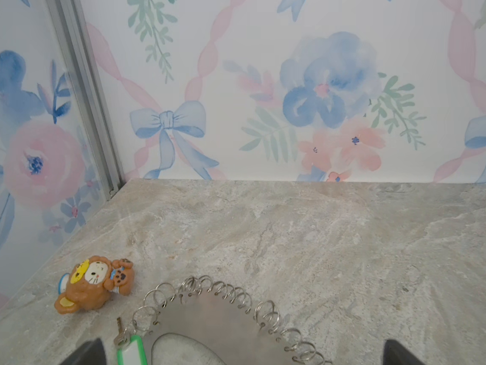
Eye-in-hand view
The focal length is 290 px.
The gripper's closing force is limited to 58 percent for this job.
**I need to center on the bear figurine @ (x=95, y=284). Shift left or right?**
Left.

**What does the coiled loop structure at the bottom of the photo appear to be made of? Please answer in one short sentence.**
It appears to be made of metal wire.

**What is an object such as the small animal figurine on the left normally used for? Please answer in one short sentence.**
It is normally used as a decoration or a toy.

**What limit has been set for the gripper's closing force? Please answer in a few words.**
58 percent

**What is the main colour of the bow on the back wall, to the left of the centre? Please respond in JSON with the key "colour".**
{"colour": "blue"}

